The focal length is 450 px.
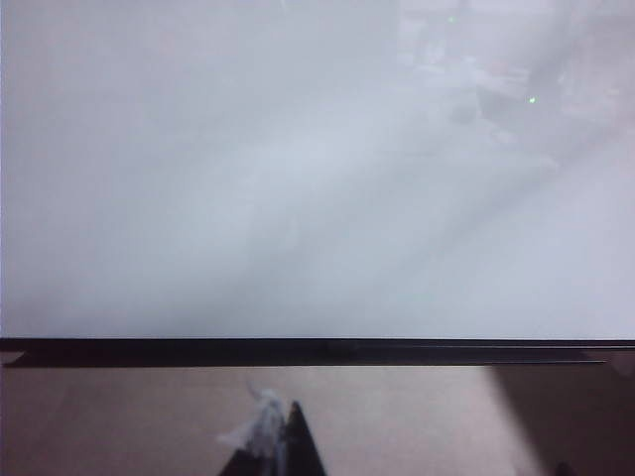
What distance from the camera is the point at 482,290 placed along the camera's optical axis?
46.4 centimetres

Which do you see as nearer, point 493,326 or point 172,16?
point 172,16

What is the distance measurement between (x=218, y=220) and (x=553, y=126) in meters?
0.305

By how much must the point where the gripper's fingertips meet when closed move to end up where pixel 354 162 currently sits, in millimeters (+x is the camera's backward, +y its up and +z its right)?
(-295, 105, 34)

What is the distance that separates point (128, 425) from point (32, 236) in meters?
1.007

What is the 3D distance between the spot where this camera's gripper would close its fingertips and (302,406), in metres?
1.320

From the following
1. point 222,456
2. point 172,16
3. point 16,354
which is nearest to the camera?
point 172,16

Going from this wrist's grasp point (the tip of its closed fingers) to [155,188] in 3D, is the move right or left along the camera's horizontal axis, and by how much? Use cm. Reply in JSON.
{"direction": "left", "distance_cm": 13.7}

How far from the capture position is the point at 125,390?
52.63 inches

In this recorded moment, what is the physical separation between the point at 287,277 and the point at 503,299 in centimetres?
22.8

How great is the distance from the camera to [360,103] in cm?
36.6

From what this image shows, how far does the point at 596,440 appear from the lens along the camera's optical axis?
130.2 cm

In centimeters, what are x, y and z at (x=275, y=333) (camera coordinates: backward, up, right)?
(-46.1, -9.7, -5.2)

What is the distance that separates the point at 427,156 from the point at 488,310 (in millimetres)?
190

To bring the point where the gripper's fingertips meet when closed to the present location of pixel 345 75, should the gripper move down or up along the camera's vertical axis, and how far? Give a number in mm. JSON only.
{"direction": "up", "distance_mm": 167}

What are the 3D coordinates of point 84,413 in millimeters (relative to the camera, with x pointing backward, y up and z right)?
(-1249, -480, -665)

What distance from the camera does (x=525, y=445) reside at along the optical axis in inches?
49.79

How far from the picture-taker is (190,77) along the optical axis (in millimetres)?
352

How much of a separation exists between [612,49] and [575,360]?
0.323 meters

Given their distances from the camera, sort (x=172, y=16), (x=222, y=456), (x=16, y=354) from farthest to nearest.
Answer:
(x=222, y=456), (x=16, y=354), (x=172, y=16)

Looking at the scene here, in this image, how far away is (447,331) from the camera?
48.3 centimetres

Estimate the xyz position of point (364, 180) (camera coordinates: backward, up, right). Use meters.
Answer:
(-0.399, 0.052, 0.034)

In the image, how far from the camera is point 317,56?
348 millimetres

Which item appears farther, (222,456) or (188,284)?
(222,456)

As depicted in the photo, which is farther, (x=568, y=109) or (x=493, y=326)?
(x=493, y=326)

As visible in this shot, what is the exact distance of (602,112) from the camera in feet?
1.294

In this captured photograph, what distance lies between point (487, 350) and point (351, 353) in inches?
6.01
